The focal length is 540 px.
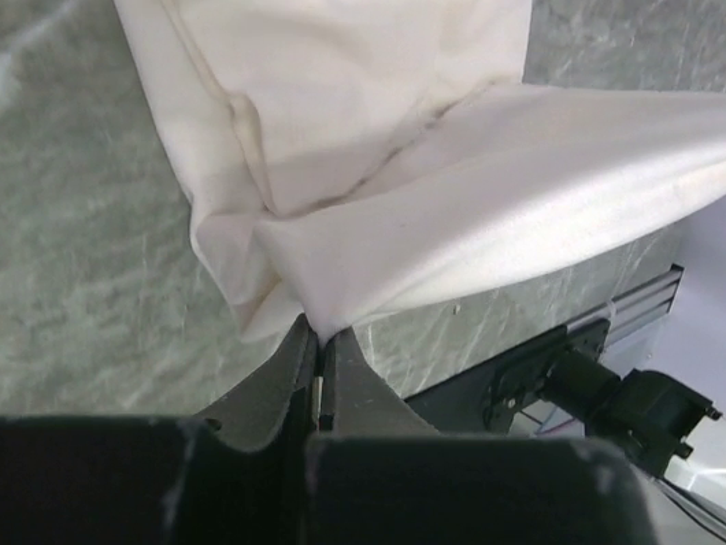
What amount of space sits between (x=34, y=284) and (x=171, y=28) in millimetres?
126

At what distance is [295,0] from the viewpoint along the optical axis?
0.783 ft

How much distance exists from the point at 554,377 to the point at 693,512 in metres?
0.391

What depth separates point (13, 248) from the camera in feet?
0.722

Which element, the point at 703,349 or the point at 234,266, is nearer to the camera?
the point at 234,266

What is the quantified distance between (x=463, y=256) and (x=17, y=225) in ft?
0.610

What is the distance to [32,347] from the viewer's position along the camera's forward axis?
0.796 ft

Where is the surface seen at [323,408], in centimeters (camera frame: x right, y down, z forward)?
(-0.6, 2.2, 8.6)

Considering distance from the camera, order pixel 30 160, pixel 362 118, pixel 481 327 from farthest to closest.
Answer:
pixel 481 327, pixel 362 118, pixel 30 160

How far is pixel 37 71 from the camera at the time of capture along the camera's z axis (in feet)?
0.656

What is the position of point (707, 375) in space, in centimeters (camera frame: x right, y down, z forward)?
(47.8, 14.3, 75.2)

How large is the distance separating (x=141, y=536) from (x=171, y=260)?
25.3 cm

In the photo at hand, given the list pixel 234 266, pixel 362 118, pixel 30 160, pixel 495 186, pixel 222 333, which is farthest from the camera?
pixel 222 333

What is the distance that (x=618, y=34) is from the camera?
0.425m

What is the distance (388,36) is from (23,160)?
18.1 cm

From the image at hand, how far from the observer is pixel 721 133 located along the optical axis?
0.655ft

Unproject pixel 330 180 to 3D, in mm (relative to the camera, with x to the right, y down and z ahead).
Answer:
(-17, -49, 286)

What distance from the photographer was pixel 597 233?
17.5 centimetres

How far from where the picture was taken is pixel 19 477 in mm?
31

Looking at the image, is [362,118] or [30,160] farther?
[362,118]

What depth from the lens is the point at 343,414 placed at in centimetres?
8.1

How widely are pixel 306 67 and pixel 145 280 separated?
5.16 inches

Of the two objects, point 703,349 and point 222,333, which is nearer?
point 222,333
